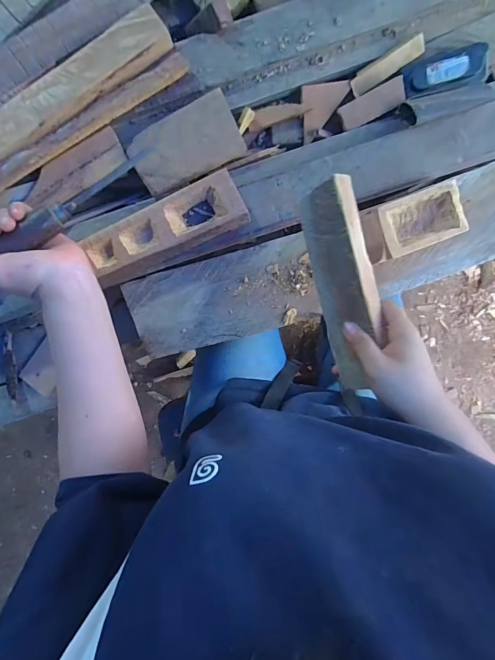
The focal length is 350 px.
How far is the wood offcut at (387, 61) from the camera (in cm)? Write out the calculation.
Edges: (350, 89), (424, 42)
Actual span: about 11.1 cm
Span in pixels = sqrt((424 - 350)^2 + (89 - 42)^2) = 88 px
Depth = focal length * actual span / span in pixels = 350 * 11.1 / 88 = 44.1 cm
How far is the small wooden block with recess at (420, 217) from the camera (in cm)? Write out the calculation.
Edges: (365, 240), (462, 205)
Actual span: about 12.9 cm
Span in pixels = sqrt((462 - 365)^2 + (240 - 205)^2) = 103 px
Depth = focal length * actual span / span in pixels = 350 * 12.9 / 103 = 43.8 cm
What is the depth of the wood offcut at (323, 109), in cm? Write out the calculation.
Edges: (310, 85), (310, 143)
Actual span: about 7.7 cm
Span in pixels = 143 - 85 = 58 px
Depth = focal length * actual span / span in pixels = 350 * 7.7 / 58 = 46.5 cm
